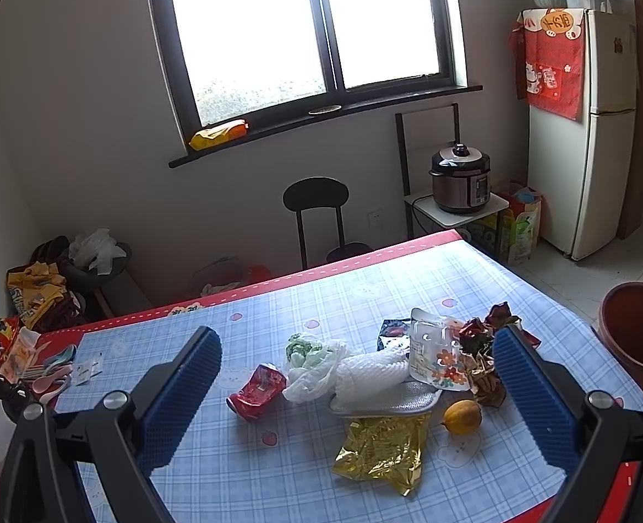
Query: Can you tell how far the point at (640, 266) is from the camera in feet?
Result: 4.3 feet.
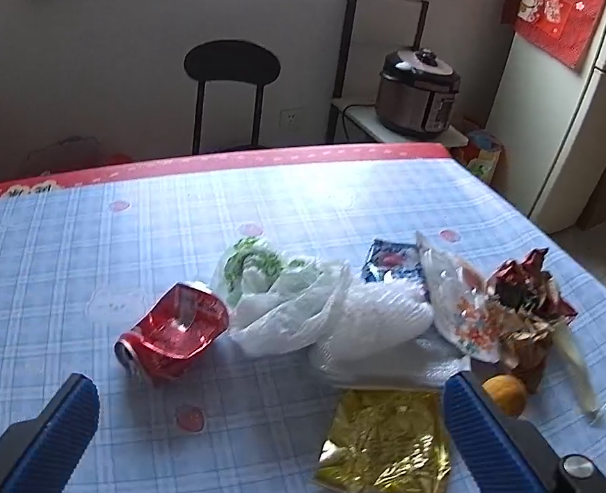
Query: Can you tell how far the point at (83, 198) is from the camera in feet?
Result: 1.8 feet.
